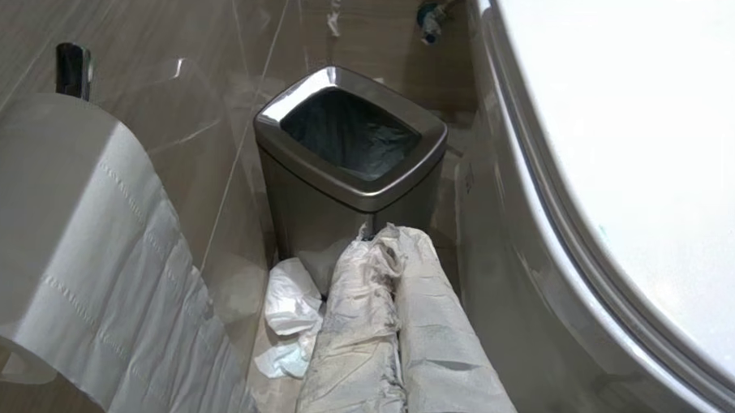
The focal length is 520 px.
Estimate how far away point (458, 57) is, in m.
1.03
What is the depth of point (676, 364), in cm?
33.9
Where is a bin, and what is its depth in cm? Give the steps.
Pixel: (351, 143)
Edge pixels: (272, 212), (429, 112)
Apparent size = sqrt((429 - 272)^2 + (212 - 112)^2) = 186 px
Real size: about 26.3 cm
Distance from the camera = focal length * real size / apparent size = 520 * 26.3 / 186 = 73.5 cm
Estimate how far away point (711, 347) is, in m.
0.33
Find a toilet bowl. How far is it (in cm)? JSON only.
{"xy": [657, 171], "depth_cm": 40.3}
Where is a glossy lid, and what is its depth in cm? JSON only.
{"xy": [686, 78], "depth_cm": 45.5}
